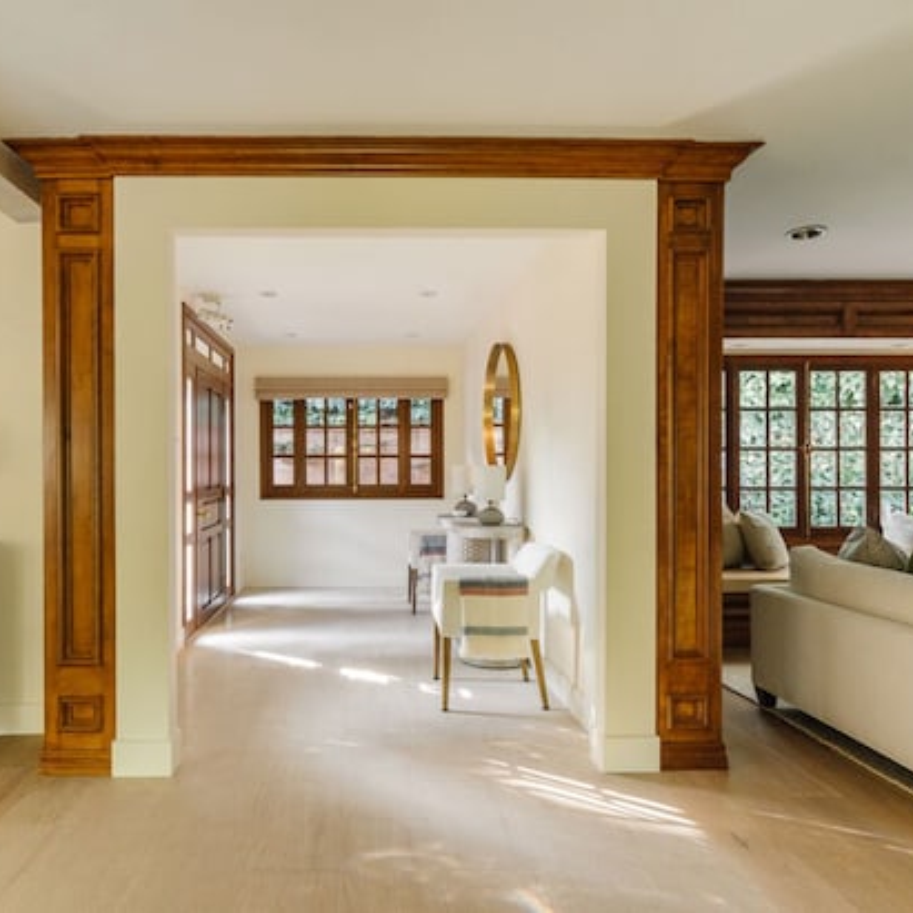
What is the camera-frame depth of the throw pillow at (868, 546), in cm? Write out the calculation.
Edges: (839, 547), (907, 562)
True size across the view ≈ 33.0 cm
Apparent size = √((907 - 839)² + (562 - 547)²) = 70 px
Focal length ≈ 700 px
Distance from the camera = focal length · true size / apparent size = 700 · 33.0 / 70 = 330.0 cm
